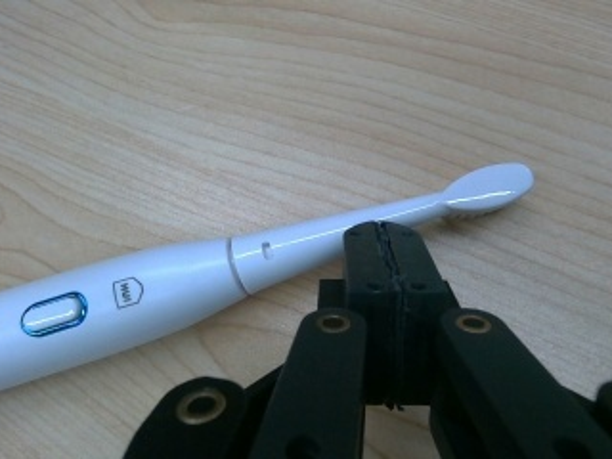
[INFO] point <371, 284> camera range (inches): 2.9
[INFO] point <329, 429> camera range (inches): 1.9
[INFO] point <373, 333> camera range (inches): 2.9
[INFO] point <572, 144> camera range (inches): 4.7
